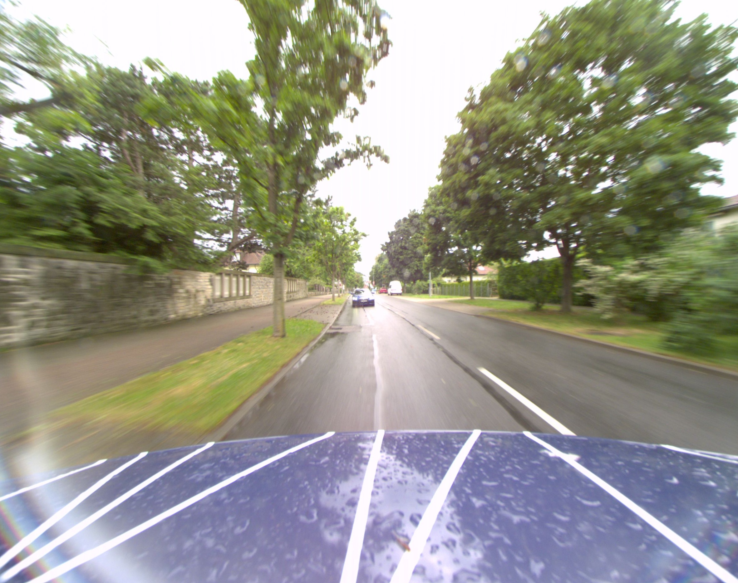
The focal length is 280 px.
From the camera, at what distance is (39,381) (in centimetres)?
468

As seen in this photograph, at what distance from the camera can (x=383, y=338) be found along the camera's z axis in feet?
30.2

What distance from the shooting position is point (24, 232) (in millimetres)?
7609

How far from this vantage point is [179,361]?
604cm

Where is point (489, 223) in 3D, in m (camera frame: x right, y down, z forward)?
(5.83, -3.29, 13.45)

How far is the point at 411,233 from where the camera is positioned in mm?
45492

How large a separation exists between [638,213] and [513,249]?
345cm

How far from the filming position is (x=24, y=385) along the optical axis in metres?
4.47

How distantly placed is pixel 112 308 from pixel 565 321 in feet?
48.3

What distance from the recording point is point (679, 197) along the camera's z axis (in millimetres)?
7058

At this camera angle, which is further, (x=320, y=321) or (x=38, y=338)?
(x=320, y=321)

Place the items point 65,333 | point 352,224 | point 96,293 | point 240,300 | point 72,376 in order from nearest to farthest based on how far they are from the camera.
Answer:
point 72,376 < point 65,333 < point 96,293 < point 240,300 < point 352,224

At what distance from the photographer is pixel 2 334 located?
5736 mm

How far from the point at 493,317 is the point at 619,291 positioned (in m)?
5.37

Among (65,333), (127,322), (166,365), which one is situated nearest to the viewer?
(166,365)

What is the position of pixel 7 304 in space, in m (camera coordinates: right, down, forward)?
(-6.97, 0.25, 5.83)

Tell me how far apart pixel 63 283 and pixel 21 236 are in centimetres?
185

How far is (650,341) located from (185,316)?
48.2 ft

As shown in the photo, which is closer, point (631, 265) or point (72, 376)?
point (72, 376)

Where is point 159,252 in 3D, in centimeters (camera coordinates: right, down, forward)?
(-736, -138, 1040)

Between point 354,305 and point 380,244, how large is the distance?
87.7 feet

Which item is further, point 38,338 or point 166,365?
point 38,338

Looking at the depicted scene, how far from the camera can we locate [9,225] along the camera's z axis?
8.09 metres
